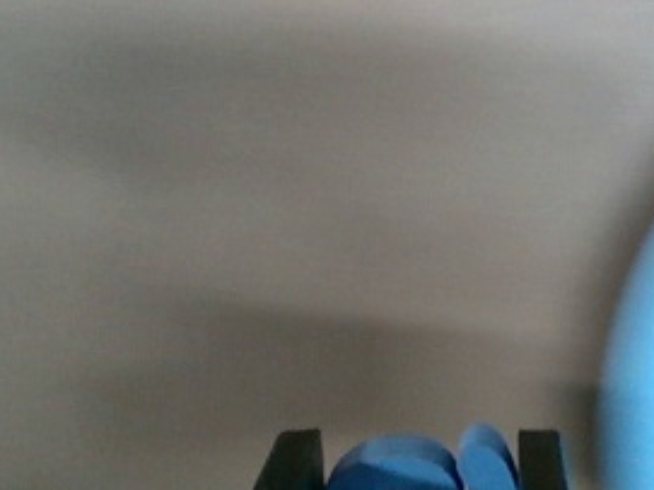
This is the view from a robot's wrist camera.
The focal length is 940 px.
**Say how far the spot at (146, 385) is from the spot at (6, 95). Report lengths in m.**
0.076

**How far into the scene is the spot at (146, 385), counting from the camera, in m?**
0.238

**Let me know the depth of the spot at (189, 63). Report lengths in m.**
0.221

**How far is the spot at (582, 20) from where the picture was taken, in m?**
0.203

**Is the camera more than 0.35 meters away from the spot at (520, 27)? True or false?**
False

